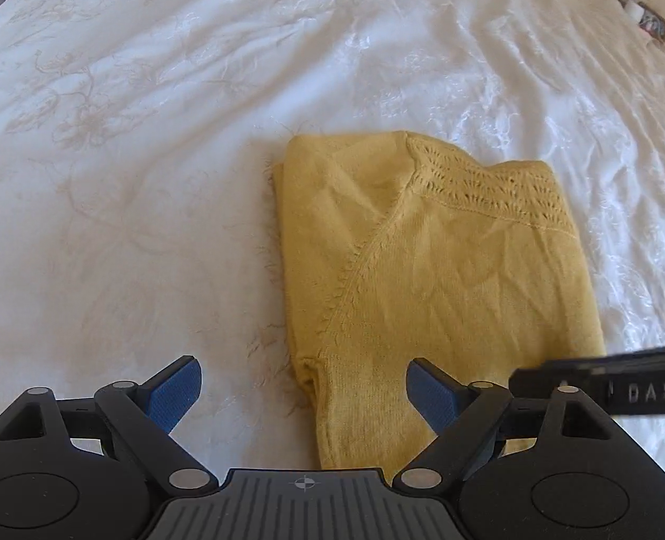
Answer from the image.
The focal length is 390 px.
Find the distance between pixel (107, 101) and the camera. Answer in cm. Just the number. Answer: 26.1
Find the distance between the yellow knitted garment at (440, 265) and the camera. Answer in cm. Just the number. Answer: 23.5
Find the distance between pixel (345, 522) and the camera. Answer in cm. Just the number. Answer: 5.1
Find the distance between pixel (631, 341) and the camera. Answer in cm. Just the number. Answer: 23.5
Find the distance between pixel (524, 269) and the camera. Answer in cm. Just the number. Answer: 23.8
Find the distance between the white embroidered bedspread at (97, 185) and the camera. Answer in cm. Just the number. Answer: 22.4
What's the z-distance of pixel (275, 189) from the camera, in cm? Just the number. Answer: 24.1
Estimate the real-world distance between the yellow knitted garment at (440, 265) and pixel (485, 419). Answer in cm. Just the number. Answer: 16.2
